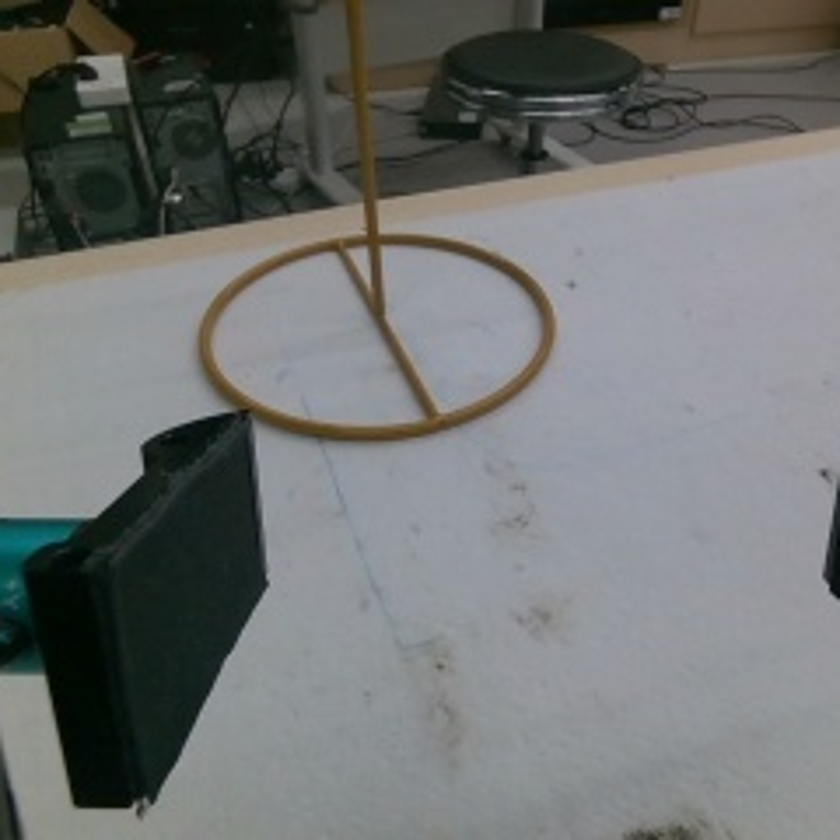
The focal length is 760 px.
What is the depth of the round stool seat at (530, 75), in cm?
115.6
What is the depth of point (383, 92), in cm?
249.7
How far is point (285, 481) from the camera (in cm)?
27.9
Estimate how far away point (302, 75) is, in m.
1.736
